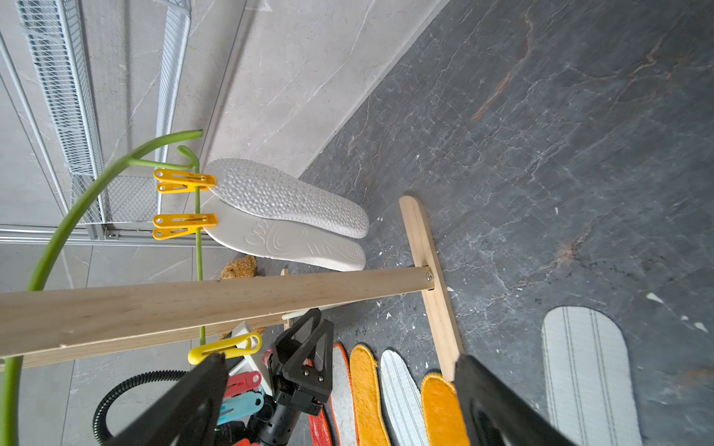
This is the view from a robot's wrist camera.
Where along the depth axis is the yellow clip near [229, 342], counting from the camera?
0.22 meters
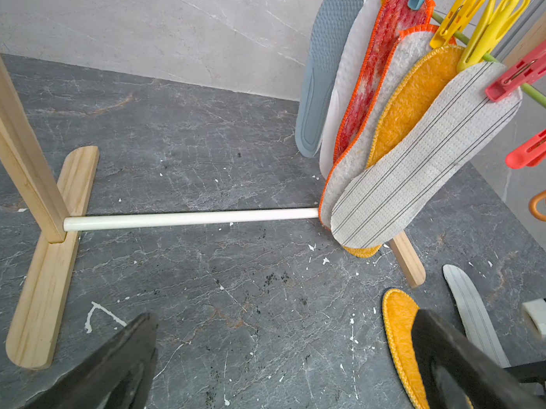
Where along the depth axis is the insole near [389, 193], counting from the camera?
0.27 meters
